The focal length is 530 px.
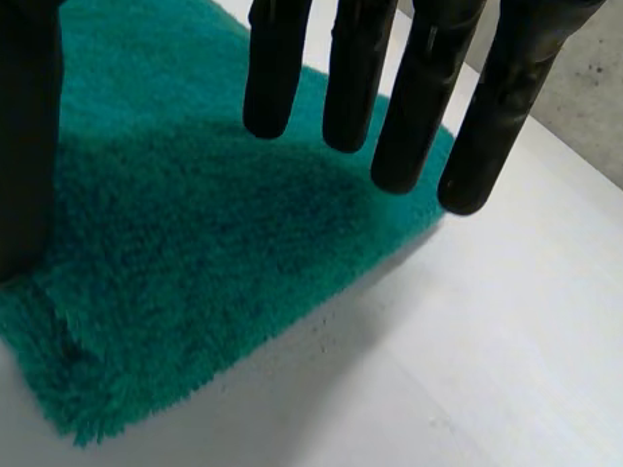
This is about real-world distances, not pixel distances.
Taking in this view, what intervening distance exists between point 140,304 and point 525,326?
184mm

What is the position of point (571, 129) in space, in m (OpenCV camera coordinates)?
(0.297, -0.118, 0.636)

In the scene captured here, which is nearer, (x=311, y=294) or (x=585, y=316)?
(x=311, y=294)

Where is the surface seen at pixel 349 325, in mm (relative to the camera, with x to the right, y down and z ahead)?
(13, 32, 183)

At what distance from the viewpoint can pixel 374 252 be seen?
0.215 meters

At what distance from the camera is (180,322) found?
14.2 centimetres

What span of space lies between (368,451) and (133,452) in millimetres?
67

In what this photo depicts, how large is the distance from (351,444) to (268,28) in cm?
11.8

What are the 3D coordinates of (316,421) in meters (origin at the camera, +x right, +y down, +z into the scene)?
(0.001, 0.054, 0.150)

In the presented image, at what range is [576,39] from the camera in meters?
0.612

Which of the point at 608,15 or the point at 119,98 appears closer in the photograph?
the point at 119,98

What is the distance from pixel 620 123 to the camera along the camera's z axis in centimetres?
60.8

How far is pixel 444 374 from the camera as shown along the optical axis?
0.636ft

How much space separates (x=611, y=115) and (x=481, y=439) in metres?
0.547

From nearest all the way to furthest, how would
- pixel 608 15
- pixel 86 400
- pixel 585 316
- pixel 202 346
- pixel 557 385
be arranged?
pixel 86 400 < pixel 202 346 < pixel 557 385 < pixel 585 316 < pixel 608 15

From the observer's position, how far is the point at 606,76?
0.606 meters

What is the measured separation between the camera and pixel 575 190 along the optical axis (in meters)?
0.491

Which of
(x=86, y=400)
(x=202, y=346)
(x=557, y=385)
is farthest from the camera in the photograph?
(x=557, y=385)

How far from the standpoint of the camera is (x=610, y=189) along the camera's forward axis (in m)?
0.584

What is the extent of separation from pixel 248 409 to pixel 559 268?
0.810ft

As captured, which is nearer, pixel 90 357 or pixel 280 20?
pixel 90 357

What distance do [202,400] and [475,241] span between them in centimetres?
19.6

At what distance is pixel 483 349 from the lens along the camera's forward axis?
0.719ft
